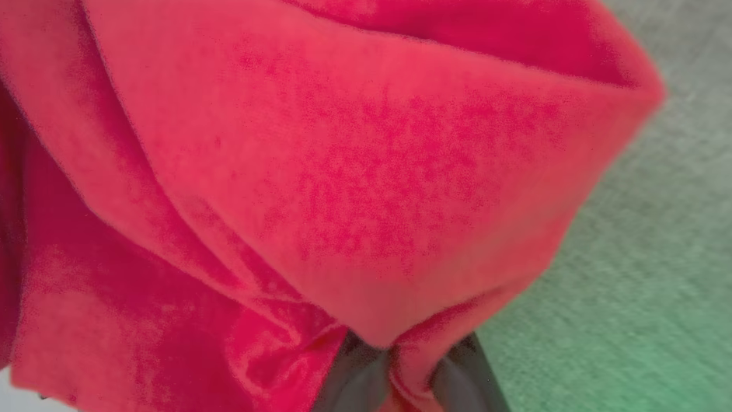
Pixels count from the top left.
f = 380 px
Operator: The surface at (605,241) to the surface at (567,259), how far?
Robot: 0.009 metres.
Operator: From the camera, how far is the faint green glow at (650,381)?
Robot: 0.081 metres.
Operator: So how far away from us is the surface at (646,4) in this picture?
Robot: 0.076 metres.
